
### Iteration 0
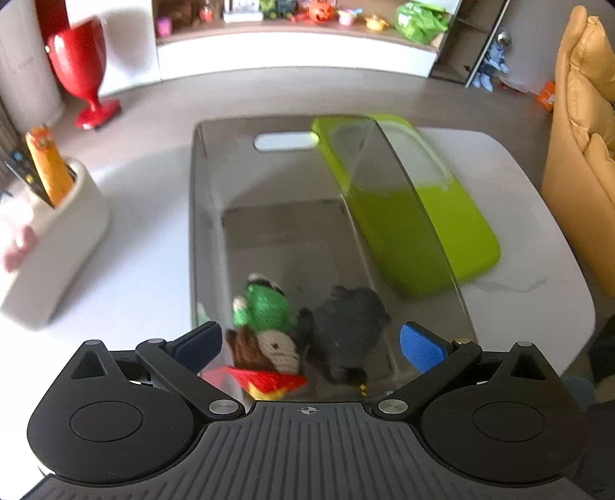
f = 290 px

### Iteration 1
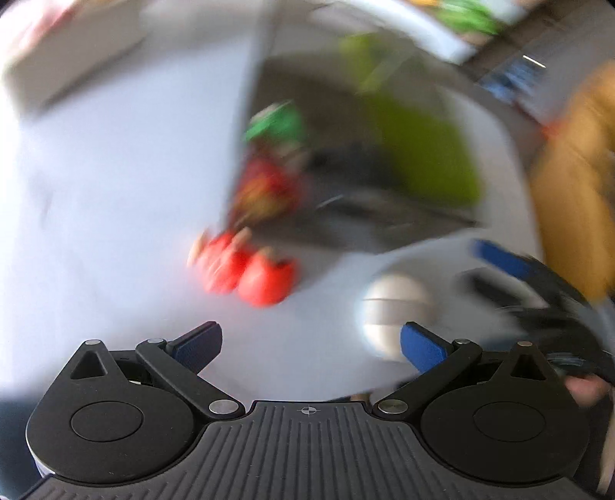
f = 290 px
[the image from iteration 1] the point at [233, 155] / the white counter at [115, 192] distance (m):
0.137

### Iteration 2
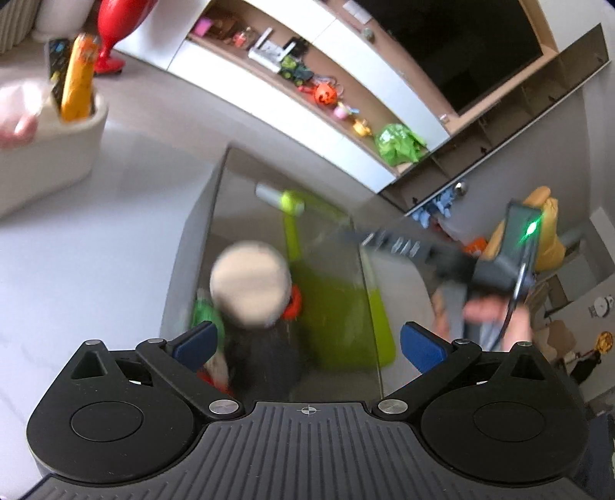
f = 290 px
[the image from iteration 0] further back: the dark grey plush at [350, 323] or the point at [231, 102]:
point at [231, 102]
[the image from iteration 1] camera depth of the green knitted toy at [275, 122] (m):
0.263
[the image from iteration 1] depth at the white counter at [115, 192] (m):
0.244
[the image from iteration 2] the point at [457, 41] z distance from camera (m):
1.229
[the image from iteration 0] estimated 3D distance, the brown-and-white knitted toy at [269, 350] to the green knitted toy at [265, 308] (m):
0.045
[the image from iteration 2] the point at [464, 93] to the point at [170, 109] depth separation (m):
0.447
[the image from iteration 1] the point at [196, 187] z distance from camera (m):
0.282
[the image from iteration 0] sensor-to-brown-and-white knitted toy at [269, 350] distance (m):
0.249
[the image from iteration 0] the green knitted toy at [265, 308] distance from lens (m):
0.278
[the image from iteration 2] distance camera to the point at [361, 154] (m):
1.833
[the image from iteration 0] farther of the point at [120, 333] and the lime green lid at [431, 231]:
point at [120, 333]
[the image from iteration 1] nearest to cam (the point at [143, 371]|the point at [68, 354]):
point at [143, 371]
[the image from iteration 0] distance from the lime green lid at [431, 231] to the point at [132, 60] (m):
1.591
